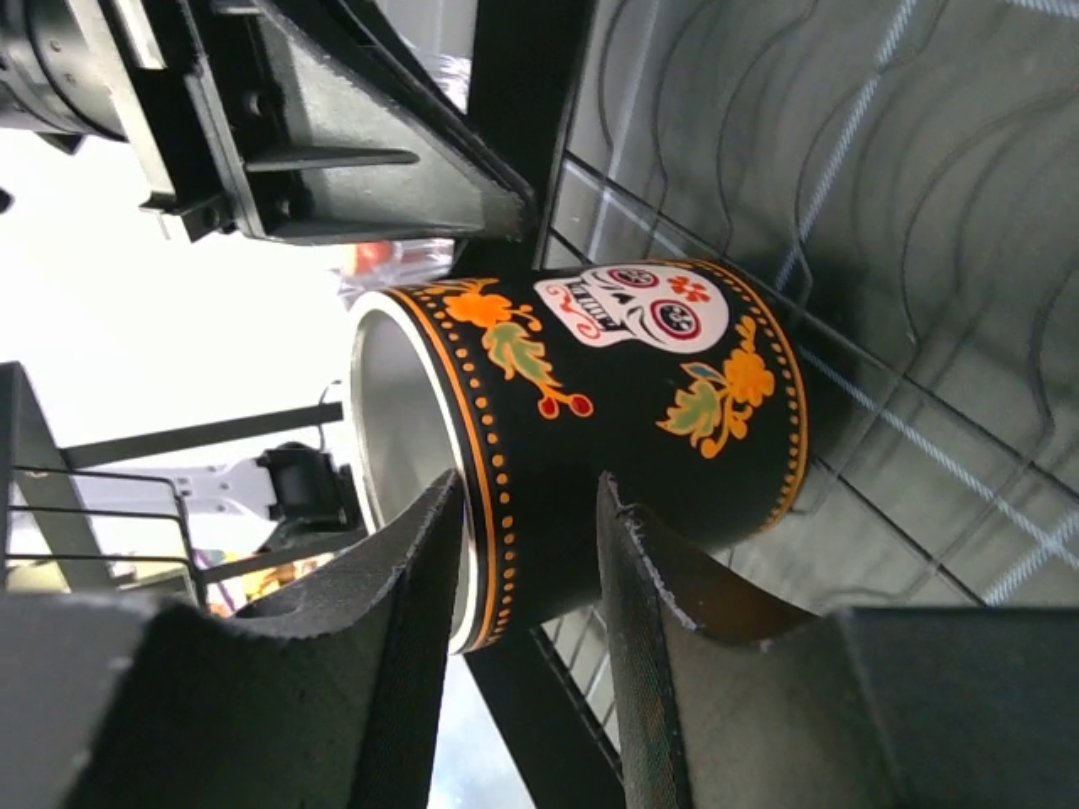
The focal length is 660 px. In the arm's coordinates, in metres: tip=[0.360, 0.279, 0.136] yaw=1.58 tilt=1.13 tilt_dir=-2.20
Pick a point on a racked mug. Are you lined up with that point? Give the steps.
Racked mug: at (624, 388)
Where the gripper would land if lowered straight down: (529, 483)
Gap right in the image ≈ -0.002 m
Gap up in the image ≈ 0.018 m
Image right, in the arm's axes = (cos(yaw), sin(yaw)) = (cos(1.58), sin(1.58)) = (-0.009, 1.000)
Image up, in the arm's axes = (-sin(yaw), cos(yaw)) = (-1.000, -0.009)
Move = gap right × image right + gap up × image up = -0.002 × (-0.009, 1.000) + 0.018 × (-1.000, -0.009) = (-0.018, -0.002) m
Goal = tip + move = (0.360, 0.279) + (-0.018, -0.002) = (0.342, 0.277) m
Length of the move = √((-0.018)² + (-0.002)²) = 0.018 m
Lined up (within 0.02 m)? 0.018 < 0.02, so yes
